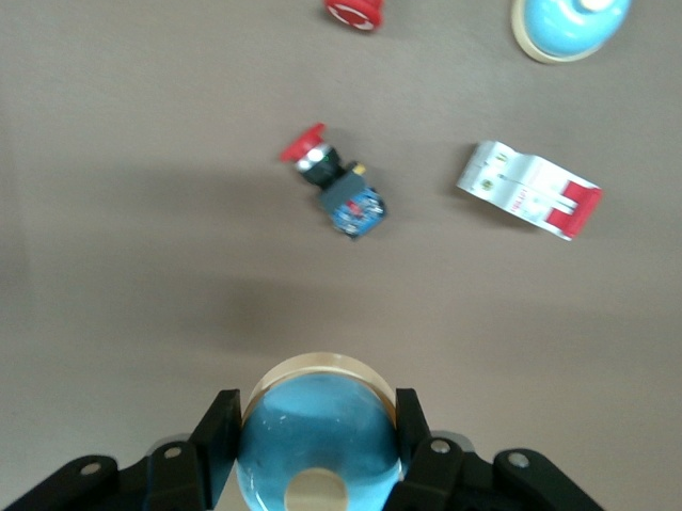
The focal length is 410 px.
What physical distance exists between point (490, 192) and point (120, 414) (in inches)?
14.27

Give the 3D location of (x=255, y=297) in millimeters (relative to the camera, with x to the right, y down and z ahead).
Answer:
(-68, 33, 332)

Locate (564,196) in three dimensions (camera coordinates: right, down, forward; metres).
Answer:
(0.130, -0.034, 0.239)

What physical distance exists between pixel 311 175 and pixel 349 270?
0.278 ft

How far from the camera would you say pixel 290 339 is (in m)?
0.343

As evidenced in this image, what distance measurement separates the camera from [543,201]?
241mm

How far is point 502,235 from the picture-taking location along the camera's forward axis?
1.027ft

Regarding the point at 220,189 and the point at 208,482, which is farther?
the point at 220,189

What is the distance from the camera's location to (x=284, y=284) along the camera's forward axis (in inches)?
12.93

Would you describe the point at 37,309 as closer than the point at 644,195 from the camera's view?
No

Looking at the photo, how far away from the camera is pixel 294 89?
0.939ft

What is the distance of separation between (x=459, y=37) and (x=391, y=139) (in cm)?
7.9

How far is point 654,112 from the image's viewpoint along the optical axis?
285 mm

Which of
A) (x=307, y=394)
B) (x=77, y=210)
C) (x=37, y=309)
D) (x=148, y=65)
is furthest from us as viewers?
(x=37, y=309)

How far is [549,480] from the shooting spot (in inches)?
3.79

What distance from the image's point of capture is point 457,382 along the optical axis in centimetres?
35.1

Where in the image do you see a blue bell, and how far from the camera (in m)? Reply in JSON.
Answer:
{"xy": [318, 431], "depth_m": 0.132}

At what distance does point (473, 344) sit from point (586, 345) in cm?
9.4
